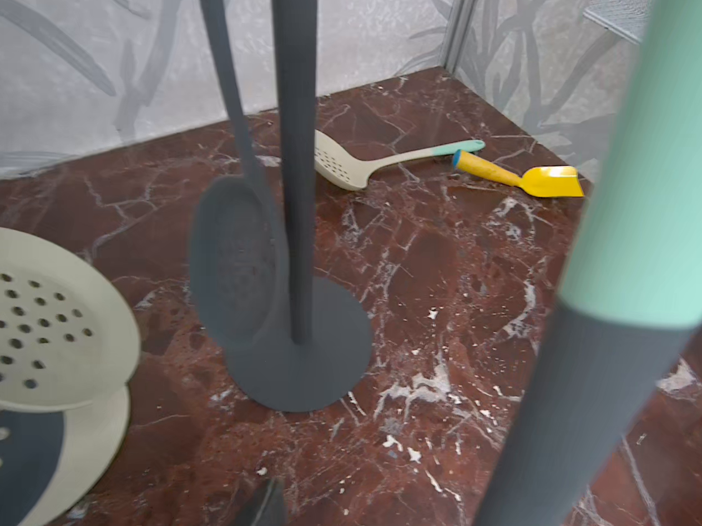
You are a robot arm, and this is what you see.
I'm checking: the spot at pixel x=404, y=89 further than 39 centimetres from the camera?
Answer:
Yes.
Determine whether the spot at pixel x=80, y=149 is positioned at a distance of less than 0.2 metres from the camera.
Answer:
No.
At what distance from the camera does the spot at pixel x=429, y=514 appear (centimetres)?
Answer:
Around 28.8 centimetres.
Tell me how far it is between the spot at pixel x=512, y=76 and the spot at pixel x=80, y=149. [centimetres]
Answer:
Around 70.4 centimetres.
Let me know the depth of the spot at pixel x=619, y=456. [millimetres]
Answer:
Around 326 millimetres.
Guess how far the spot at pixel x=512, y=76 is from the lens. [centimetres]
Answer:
Around 70.8 centimetres.
